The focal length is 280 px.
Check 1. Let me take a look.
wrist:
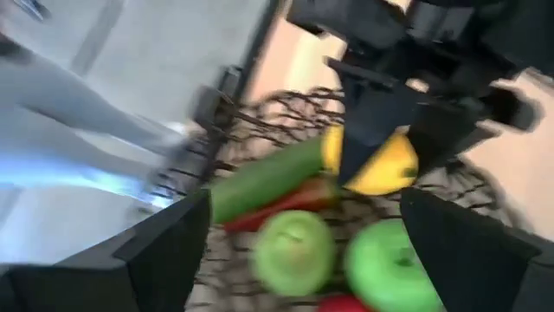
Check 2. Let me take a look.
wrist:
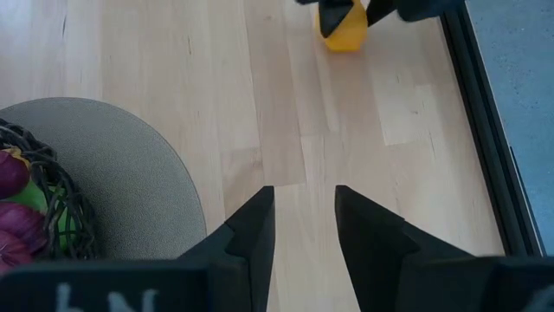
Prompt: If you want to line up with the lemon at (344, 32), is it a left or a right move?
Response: right

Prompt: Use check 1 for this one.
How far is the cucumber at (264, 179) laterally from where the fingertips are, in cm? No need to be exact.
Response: left 2 cm

